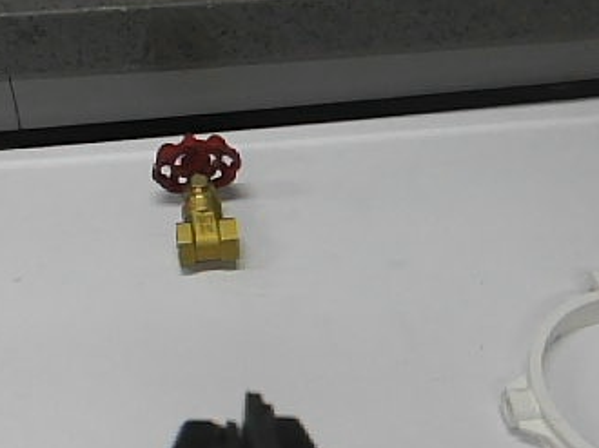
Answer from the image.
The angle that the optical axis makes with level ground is 43°.
